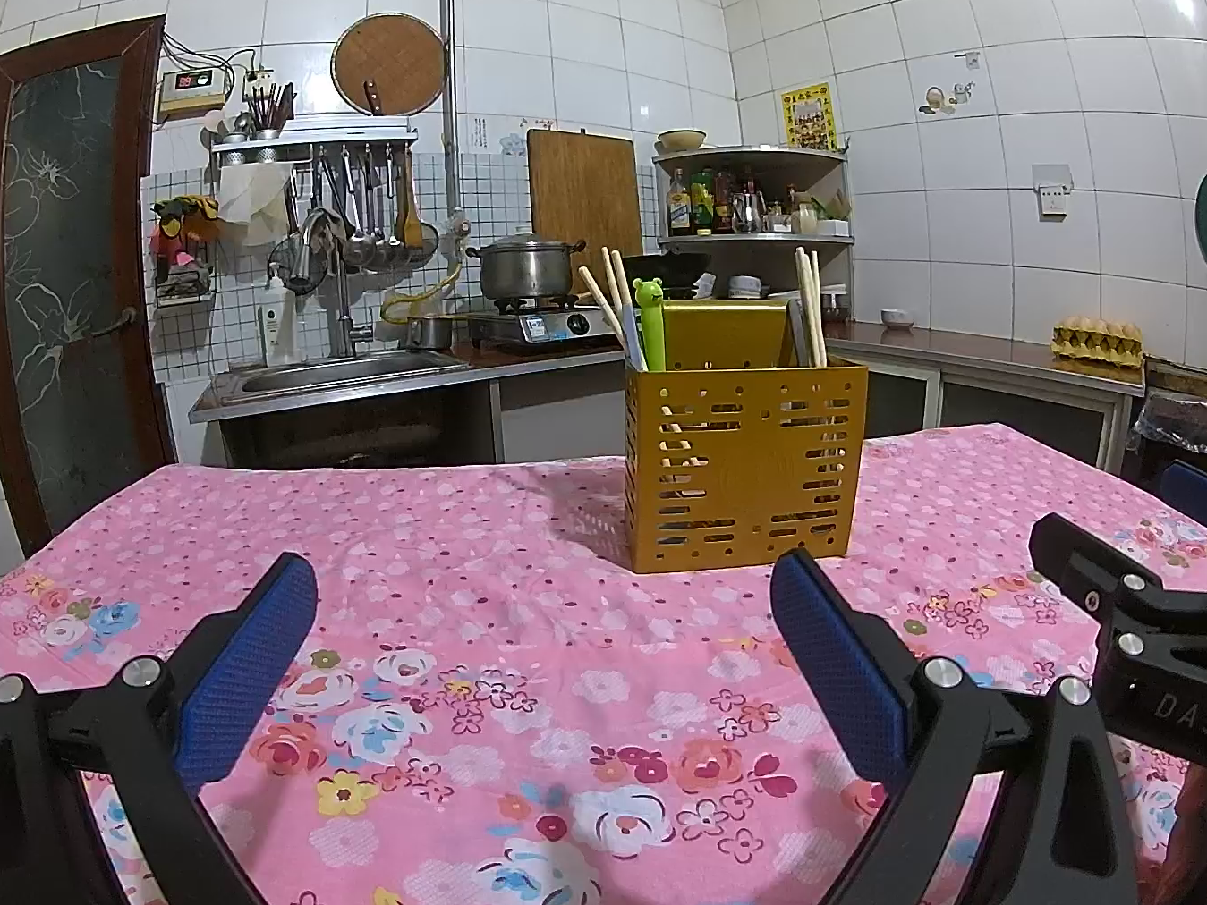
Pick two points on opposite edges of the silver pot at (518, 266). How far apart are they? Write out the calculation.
True size ~ 16.8 cm
Edges: (524, 233), (529, 297)
Size in pixels = sqrt((529 - 524)**2 + (297 - 233)**2) = 64 px
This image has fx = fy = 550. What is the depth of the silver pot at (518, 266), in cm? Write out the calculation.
Distance = focal length * true size / size in pixels = 550 * 16.8 / 64 = 144.4 cm
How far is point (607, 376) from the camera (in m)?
1.341
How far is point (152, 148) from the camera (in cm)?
116.8
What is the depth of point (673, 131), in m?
1.953
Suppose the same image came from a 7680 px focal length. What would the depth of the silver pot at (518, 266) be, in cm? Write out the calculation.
Distance = focal length * true size / size in pixels = 7680 * 16.8 / 64 = 2016.0 cm
